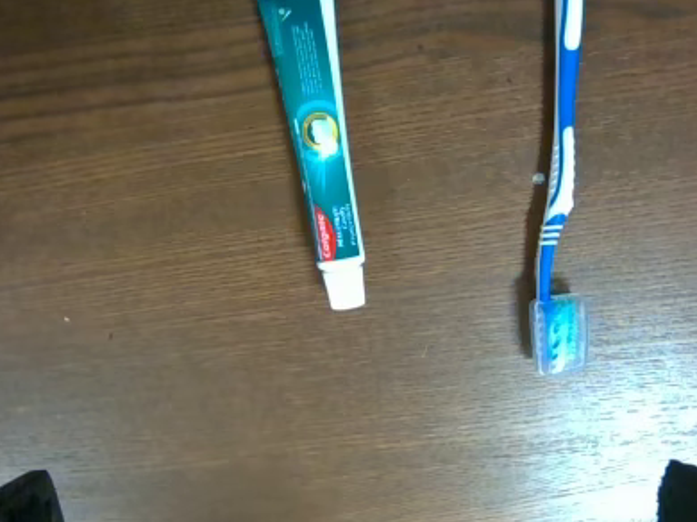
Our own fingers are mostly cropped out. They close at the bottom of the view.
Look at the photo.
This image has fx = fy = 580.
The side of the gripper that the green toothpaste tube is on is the left.
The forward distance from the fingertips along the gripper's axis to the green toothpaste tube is 18.4 cm.
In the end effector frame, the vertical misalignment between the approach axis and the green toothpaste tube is 4.7 cm up.
